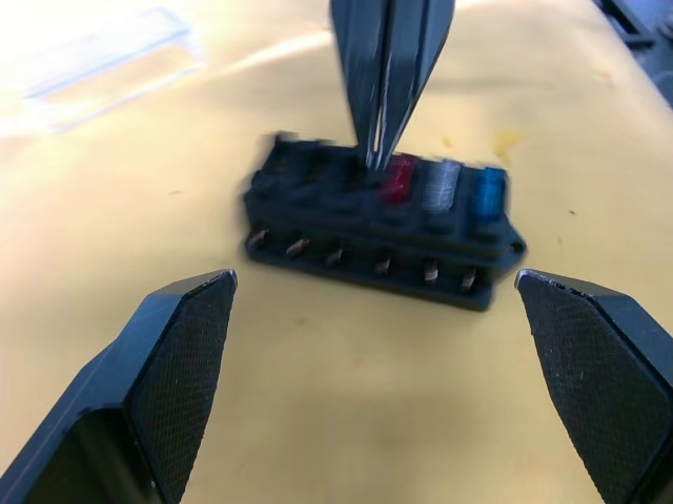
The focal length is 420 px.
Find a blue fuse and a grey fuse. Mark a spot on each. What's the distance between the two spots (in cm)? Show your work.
Blue fuse: at (486, 192), depth: about 14.3 cm
Grey fuse: at (445, 187), depth: about 14.7 cm
Offset in the image plane: about 1.3 cm
Depth offset = 14.7 - 14.3 = 0.4 cm
Total distance = sqrt(offset in the image plane^2 + depth offset^2) = sqrt(1.3^2 + 0.4^2) = 1.4 cm
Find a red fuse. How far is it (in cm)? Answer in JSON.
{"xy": [400, 179], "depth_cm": 14.9}
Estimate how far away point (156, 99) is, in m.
0.23
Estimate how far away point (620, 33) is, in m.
0.25
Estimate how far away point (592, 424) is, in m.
0.07
